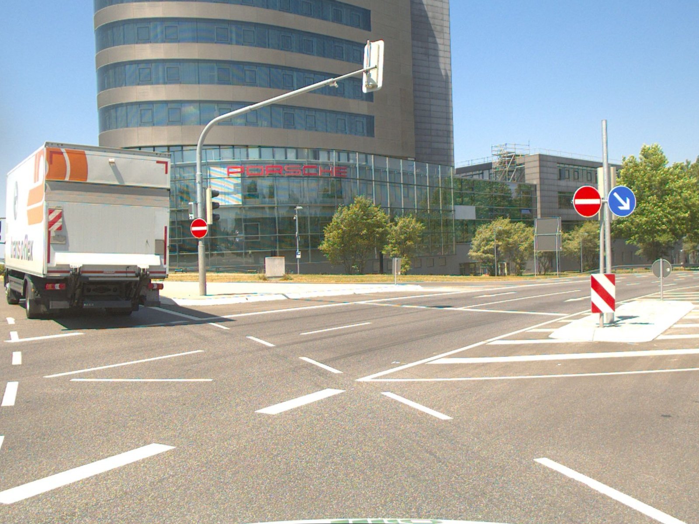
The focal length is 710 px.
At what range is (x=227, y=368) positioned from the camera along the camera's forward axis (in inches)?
398

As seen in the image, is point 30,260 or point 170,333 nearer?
point 170,333

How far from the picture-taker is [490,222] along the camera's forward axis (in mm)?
69792

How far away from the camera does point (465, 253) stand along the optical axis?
249 ft

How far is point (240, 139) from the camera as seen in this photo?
6451 cm

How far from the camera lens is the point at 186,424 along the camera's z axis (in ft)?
21.7

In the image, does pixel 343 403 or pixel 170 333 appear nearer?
pixel 343 403

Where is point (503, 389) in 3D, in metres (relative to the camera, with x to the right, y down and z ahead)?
(1.84, 1.45, 8.45)

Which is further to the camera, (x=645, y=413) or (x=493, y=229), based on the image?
(x=493, y=229)

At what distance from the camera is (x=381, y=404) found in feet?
25.0

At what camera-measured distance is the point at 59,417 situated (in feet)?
22.8

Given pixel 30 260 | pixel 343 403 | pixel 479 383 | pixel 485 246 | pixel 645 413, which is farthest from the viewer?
pixel 485 246

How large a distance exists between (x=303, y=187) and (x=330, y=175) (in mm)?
2403

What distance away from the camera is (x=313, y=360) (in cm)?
1080

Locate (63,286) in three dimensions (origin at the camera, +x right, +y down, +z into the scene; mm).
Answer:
(-6456, 529, 15937)

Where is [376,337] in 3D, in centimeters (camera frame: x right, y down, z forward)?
(53, 142, 1391)

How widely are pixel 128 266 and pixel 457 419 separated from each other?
947 centimetres

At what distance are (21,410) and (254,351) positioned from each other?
4896 mm

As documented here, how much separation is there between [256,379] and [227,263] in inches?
1838

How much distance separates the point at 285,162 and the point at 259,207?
397 cm

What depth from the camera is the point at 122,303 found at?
14.9 m

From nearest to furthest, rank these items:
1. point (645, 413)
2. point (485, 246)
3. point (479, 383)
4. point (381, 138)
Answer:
point (645, 413) → point (479, 383) → point (485, 246) → point (381, 138)

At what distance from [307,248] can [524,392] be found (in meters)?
48.5
